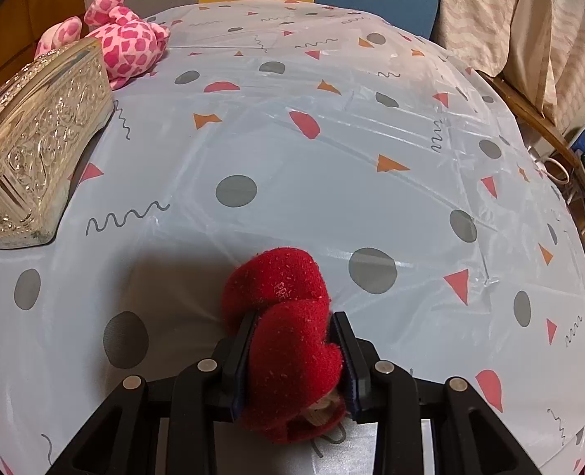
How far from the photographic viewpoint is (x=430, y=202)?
178 mm

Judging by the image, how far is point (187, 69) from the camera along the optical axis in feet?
0.808

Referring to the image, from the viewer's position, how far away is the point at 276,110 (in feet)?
0.686

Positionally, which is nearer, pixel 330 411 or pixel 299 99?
pixel 330 411

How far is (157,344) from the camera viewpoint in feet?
0.349

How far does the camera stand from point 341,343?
0.292 feet

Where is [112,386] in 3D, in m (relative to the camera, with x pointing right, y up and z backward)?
(-0.094, -0.075, -0.089)

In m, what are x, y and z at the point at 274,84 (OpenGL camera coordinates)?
(-0.019, 0.162, -0.233)

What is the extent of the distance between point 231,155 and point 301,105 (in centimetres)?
9.2

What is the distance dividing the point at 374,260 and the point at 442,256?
5.6 centimetres

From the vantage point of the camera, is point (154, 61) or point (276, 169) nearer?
point (276, 169)

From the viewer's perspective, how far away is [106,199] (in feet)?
0.478

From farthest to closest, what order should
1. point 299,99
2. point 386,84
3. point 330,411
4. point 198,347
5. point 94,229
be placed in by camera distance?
1. point 386,84
2. point 299,99
3. point 94,229
4. point 198,347
5. point 330,411

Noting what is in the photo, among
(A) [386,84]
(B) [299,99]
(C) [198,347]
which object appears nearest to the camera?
(C) [198,347]

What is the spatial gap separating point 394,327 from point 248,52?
0.376 meters

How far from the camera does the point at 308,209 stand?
159 mm

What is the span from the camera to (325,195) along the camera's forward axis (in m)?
0.167

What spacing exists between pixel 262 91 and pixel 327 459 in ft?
0.957

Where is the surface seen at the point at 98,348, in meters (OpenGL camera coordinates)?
(-0.106, -0.058, -0.098)

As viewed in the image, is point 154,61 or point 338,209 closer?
point 338,209

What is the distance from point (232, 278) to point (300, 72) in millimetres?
255

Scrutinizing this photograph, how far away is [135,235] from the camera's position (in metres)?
0.135

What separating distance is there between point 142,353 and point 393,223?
172 millimetres
